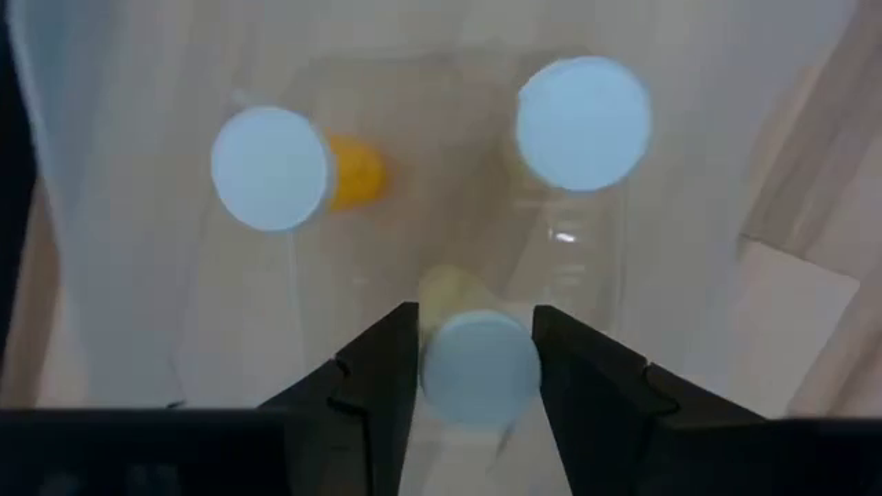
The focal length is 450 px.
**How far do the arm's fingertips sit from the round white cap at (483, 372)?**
0.016 meters

